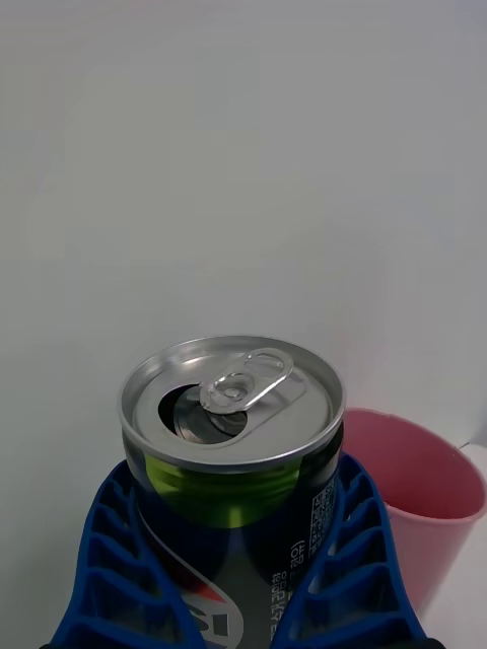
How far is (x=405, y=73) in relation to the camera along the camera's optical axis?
34.4cm

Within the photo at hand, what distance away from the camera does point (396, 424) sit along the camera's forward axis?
18.06 inches

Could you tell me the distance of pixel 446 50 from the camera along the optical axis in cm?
36.8

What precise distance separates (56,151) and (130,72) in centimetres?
5.9

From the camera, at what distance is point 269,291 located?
0.33 meters

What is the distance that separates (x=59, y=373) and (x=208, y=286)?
0.11 metres

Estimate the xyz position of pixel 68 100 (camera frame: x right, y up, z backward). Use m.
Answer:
(-0.087, 0.114, -0.198)

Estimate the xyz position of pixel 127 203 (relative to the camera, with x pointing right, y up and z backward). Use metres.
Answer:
(-0.067, 0.072, -0.232)

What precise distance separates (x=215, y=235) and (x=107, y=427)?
151 millimetres

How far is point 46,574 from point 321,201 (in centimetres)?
35.1

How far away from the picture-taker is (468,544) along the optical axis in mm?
595

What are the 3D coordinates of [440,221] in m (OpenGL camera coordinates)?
(0.227, 0.120, -0.453)

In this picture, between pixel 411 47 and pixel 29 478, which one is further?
pixel 411 47

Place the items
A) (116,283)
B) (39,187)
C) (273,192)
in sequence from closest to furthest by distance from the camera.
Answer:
(39,187)
(116,283)
(273,192)

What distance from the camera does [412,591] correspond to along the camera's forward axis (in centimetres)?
34.9

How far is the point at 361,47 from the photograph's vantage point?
305 mm

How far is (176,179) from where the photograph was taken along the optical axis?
9.69 inches

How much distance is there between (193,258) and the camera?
0.27 metres

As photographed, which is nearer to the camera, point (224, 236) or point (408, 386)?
point (224, 236)

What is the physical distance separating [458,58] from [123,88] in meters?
0.35

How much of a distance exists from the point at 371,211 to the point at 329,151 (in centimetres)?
8.3

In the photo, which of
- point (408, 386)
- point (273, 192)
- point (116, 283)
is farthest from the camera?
point (408, 386)

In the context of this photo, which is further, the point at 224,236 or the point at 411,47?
the point at 411,47
